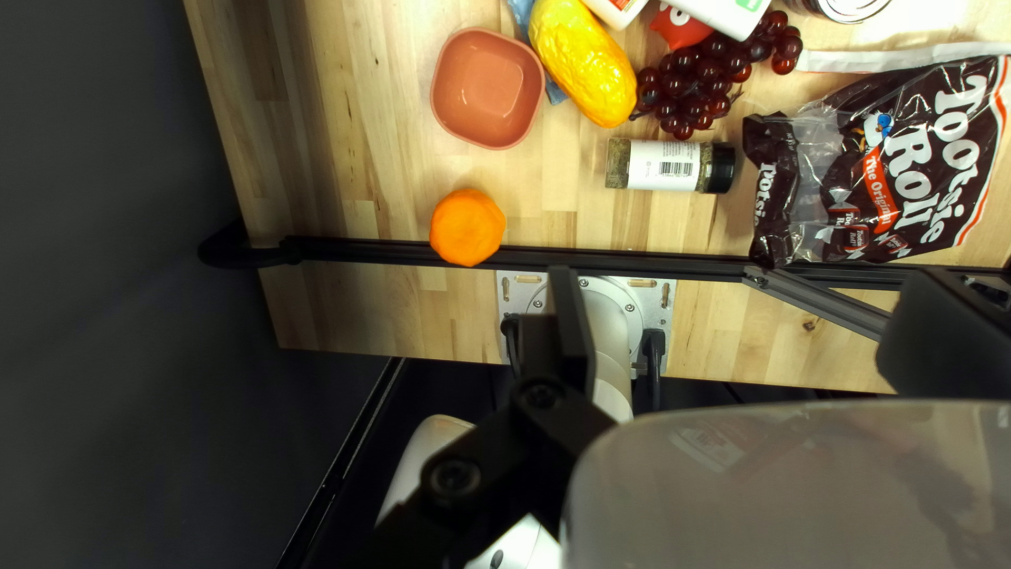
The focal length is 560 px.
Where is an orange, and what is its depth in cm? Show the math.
Location: (468, 218)
Edges: (456, 264), (478, 190)
Size in pixels = sqrt((478 - 456)^2 + (264 - 190)^2) = 77 px
True size: about 7.3 cm
Distance = focal length * true size / size in pixels = 560 * 7.3 / 77 = 53.1 cm
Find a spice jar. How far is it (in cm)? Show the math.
Location: (651, 165)
Edges: (606, 163), (734, 169)
Size in pixels = sqrt((734 - 606)^2 + (169 - 163)^2) = 128 px
True size: about 10.6 cm
Distance = focal length * true size / size in pixels = 560 * 10.6 / 128 = 46.4 cm
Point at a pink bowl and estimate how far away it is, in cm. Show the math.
Location: (489, 71)
Edges: (468, 141), (504, 36)
Size in pixels = sqrt((504 - 468)^2 + (141 - 36)^2) = 111 px
True size: about 9.5 cm
Distance = focal length * true size / size in pixels = 560 * 9.5 / 111 = 47.9 cm
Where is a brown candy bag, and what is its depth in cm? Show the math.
Location: (875, 163)
Edges: (866, 77), (895, 258)
Size in pixels = sqrt((895 - 866)^2 + (258 - 77)^2) = 183 px
True size: about 15.5 cm
Distance = focal length * true size / size in pixels = 560 * 15.5 / 183 = 47.4 cm
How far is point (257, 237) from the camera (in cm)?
63.1
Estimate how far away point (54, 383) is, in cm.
45.0
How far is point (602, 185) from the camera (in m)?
0.536
